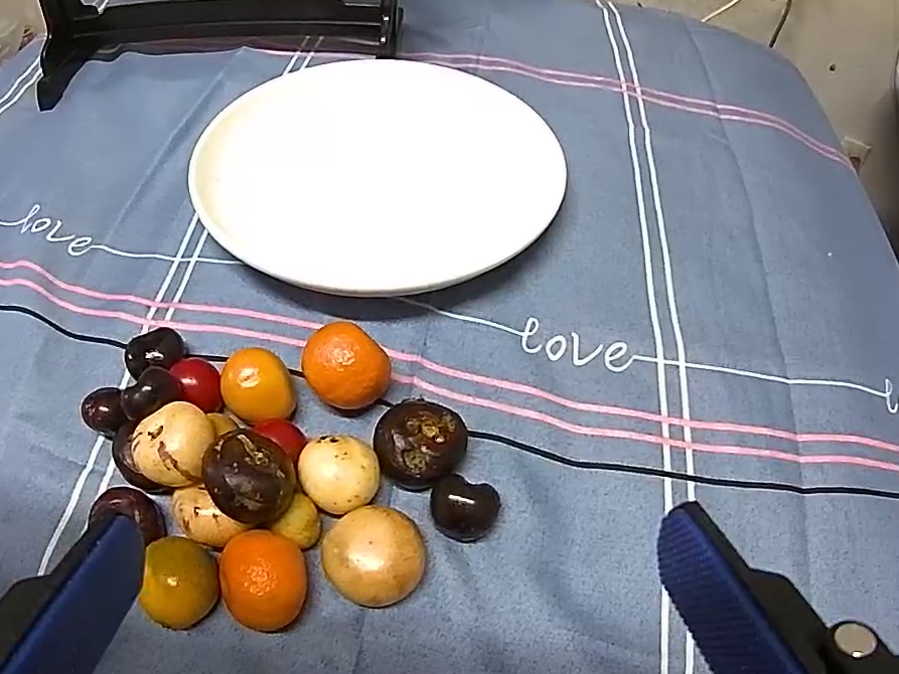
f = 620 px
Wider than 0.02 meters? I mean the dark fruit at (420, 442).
Yes
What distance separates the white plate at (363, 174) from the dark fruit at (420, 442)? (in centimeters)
That's roughly 22.0 centimeters.
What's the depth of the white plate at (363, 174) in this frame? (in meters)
Depth: 0.430 meters.
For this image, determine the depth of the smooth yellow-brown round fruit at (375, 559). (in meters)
Looks like 0.250 meters.
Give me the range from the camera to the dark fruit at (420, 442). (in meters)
About 0.289 meters.
